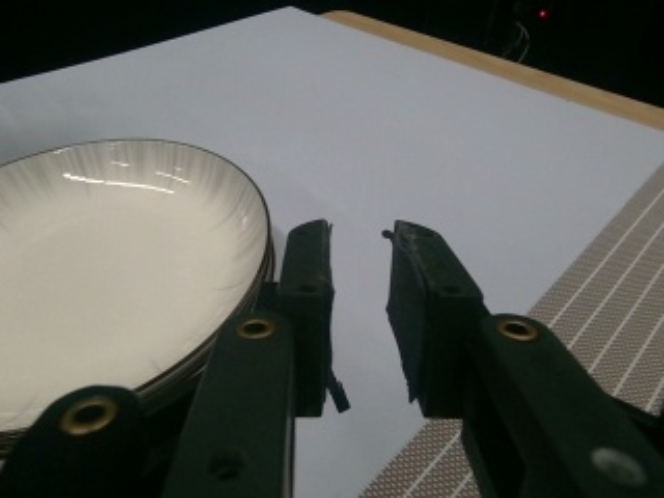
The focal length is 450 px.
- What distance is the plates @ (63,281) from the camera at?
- ~23.9 cm
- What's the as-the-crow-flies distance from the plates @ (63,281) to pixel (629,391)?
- ~28.4 cm
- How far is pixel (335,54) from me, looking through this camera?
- ~49.6 cm
